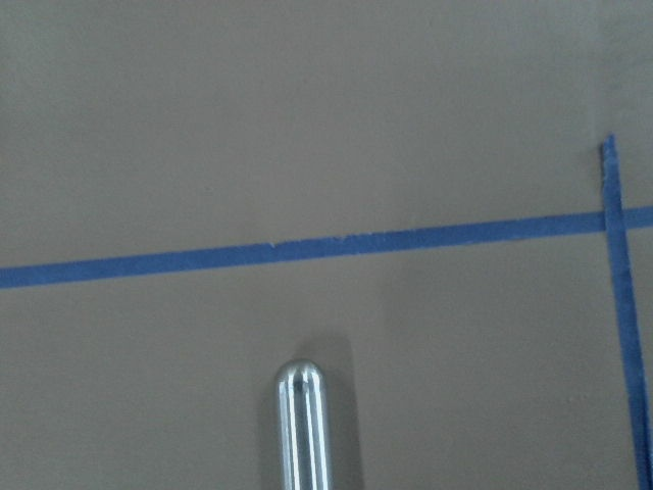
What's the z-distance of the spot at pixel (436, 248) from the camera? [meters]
0.230 m
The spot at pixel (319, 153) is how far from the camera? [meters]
0.233 m
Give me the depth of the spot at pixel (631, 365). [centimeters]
22.5 cm
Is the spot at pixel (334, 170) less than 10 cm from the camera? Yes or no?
no
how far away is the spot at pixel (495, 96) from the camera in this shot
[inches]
9.2 in
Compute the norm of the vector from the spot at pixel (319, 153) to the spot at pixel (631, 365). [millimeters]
180 mm
